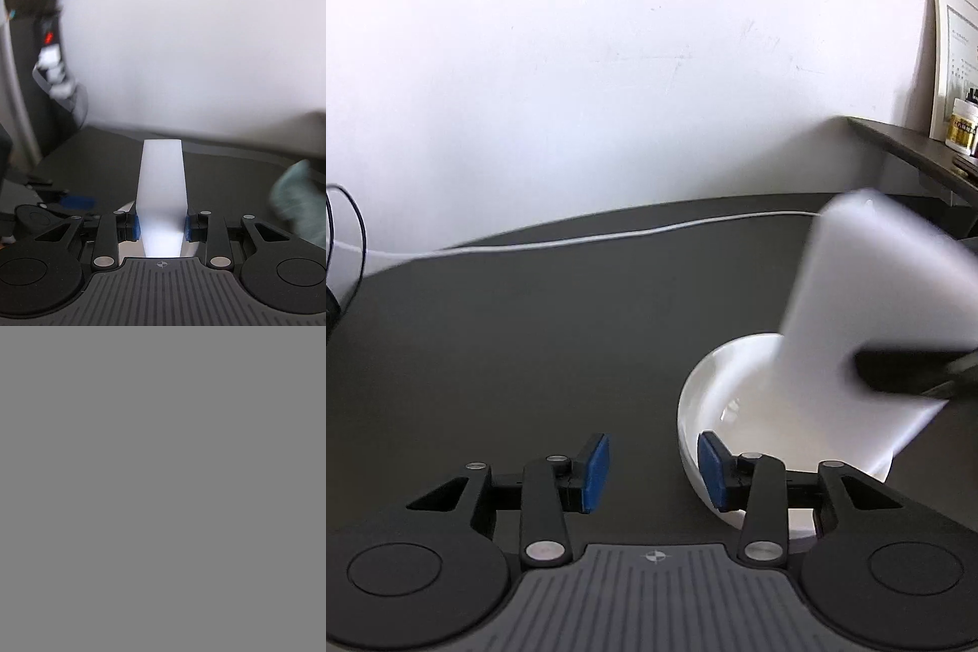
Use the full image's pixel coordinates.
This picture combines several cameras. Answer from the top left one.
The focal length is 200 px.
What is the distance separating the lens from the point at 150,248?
5.06 inches

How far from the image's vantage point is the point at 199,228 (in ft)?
0.317

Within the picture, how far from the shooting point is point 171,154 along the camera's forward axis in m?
0.133

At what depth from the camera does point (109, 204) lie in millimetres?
390

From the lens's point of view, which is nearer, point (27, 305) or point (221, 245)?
point (27, 305)

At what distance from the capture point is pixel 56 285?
43 millimetres

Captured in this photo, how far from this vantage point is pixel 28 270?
45mm

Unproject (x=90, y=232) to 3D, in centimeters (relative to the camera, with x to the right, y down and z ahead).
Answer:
(-3.5, 3.3, 8.6)

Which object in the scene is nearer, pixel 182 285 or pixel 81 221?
pixel 182 285

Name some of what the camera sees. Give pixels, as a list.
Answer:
- teal cloth (319, 204)

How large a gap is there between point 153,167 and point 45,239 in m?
0.077

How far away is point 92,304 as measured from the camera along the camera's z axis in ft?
0.127

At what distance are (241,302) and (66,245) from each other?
0.063 m

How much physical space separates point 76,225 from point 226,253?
0.065 meters

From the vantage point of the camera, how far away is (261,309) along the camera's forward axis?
0.035 metres

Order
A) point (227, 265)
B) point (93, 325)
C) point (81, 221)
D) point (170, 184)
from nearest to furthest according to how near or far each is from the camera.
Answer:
1. point (93, 325)
2. point (227, 265)
3. point (81, 221)
4. point (170, 184)

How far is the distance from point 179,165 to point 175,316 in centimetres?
9.6

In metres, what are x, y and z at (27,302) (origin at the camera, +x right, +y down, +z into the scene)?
(-0.037, 0.037, 0.033)
